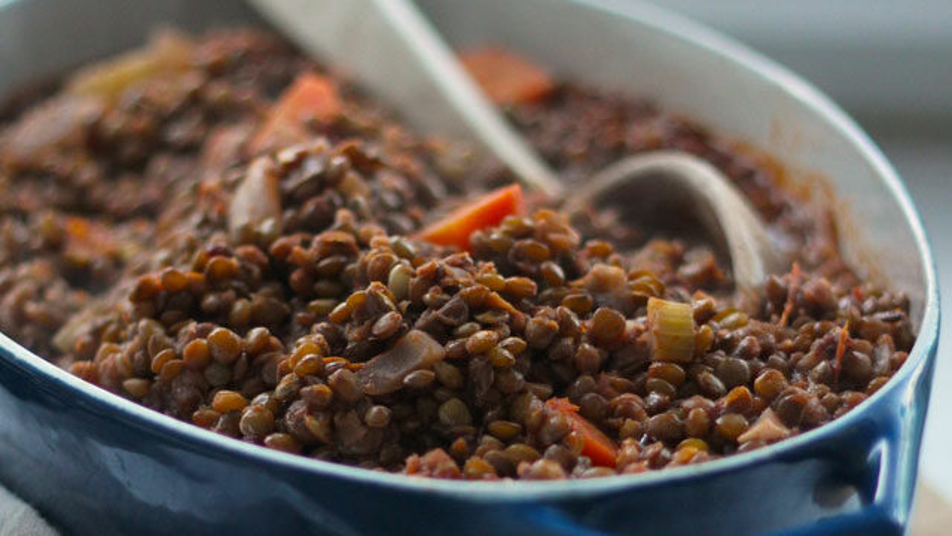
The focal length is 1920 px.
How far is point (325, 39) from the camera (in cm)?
44.0
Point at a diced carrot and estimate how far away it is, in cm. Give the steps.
Pixel: (473, 218)
Edge pixels: (417, 237), (521, 194)
Apparent size = √((521 − 417)² + (237 − 194)²) = 113 px
True size ≈ 2.0 cm
Depth = focal length × true size ÷ apparent size = 1920 × 2.0 ÷ 113 = 34.0 cm
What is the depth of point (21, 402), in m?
0.293
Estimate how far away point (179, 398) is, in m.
0.303
